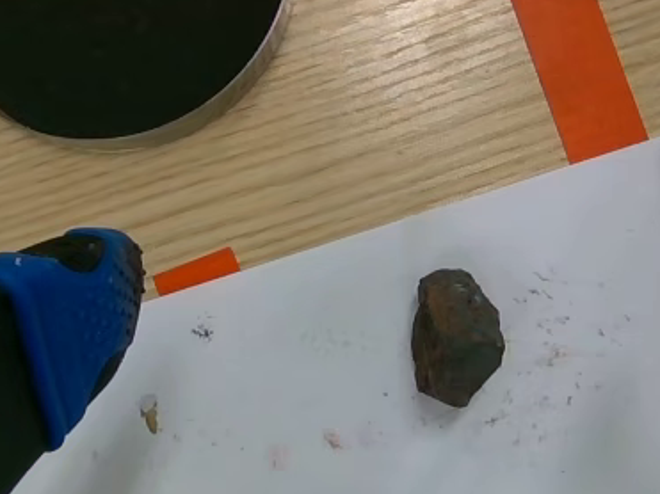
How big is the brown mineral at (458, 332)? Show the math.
Physical size ≈ 3.0 cm
Opposite edges: (458, 269), (458, 407)
Size in the image = 407 − 269 = 138 px
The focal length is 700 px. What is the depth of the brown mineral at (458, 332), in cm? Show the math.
Distance = focal length × physical size ÷ size in the image = 700 × 3.0 ÷ 138 = 15.2 cm
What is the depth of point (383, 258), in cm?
16.2
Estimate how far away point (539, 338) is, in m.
0.161
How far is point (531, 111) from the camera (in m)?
0.165
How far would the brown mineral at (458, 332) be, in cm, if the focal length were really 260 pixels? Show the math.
Distance = focal length × physical size ÷ size in the image = 260 × 3.0 ÷ 138 = 5.7 cm
